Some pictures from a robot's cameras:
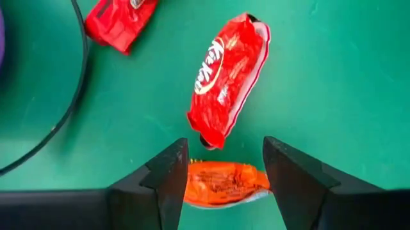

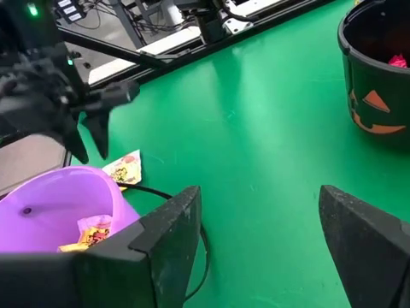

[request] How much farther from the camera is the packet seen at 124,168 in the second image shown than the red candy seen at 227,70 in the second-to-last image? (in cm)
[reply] 33.1 cm
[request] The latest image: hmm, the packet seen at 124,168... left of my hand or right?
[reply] Left
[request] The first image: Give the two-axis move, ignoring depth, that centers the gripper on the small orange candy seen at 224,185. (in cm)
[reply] Right 0.1 cm, down 2.3 cm
